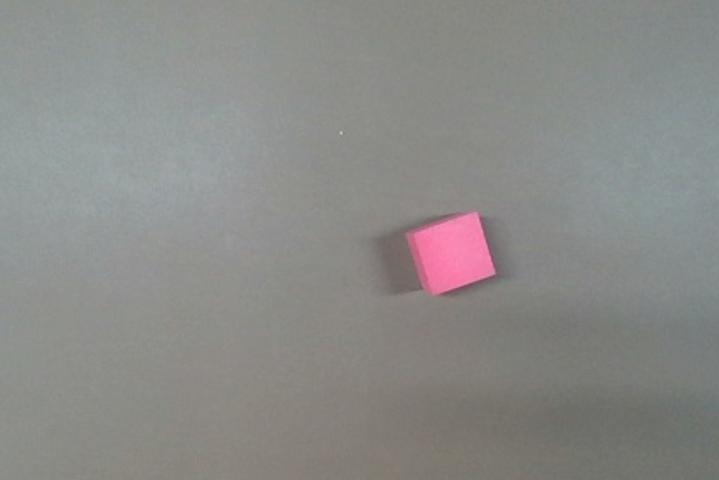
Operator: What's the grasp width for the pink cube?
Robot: 0.065m
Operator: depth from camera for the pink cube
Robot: 0.569m
